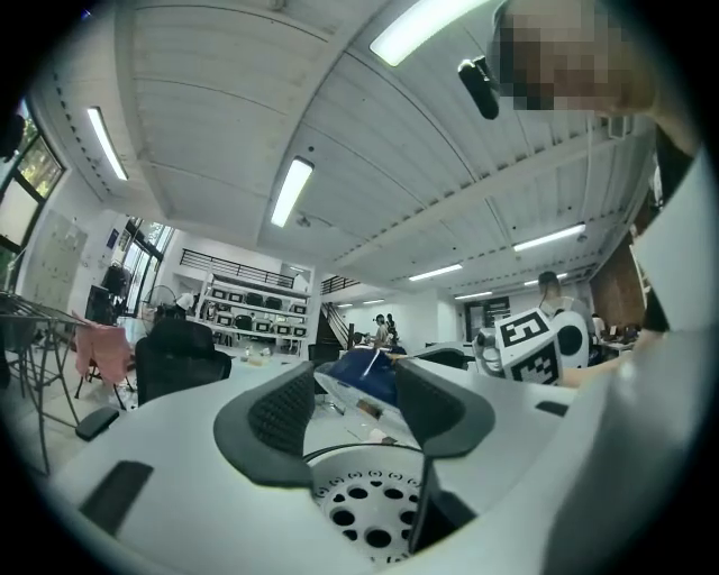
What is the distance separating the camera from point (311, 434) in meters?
1.493

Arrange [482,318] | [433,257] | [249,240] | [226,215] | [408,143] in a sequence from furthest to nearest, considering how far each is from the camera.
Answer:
1. [482,318]
2. [433,257]
3. [249,240]
4. [226,215]
5. [408,143]

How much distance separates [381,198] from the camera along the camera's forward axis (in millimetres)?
2088

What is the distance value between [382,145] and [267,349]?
9.237 ft

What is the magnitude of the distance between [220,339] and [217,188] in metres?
2.928

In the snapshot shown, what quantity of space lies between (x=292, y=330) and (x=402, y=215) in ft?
8.859

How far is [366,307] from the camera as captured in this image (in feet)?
19.499

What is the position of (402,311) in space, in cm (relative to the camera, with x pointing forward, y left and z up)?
(517.9, -141.8, -99.4)

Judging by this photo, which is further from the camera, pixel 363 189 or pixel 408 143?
pixel 363 189

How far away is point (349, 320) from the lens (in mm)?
6236

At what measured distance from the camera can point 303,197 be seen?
2.127m

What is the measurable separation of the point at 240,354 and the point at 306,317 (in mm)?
1342

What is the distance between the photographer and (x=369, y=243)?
3106 mm

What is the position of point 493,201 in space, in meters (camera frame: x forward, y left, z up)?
(1.801, -1.835, 1.062)

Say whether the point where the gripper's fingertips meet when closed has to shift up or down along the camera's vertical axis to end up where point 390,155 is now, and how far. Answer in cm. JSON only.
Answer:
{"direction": "up", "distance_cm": 133.1}

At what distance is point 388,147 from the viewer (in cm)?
140.6

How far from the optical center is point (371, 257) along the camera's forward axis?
3.715 m

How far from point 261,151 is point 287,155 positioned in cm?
28.2

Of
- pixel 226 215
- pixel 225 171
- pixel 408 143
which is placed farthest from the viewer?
pixel 226 215

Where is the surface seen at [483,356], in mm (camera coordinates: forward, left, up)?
(166, -151, -92)

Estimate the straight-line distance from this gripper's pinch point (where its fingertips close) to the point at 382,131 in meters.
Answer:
1.834

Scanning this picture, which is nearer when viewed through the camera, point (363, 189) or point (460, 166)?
point (460, 166)

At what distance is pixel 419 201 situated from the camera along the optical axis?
2.069 metres

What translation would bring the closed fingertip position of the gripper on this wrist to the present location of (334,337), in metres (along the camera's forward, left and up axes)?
(6.039, 0.890, -2.110)

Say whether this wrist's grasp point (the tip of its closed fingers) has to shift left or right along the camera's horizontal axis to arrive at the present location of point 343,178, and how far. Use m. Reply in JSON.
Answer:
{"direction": "left", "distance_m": 0.177}

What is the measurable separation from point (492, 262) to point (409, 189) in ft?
9.608

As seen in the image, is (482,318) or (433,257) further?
(482,318)
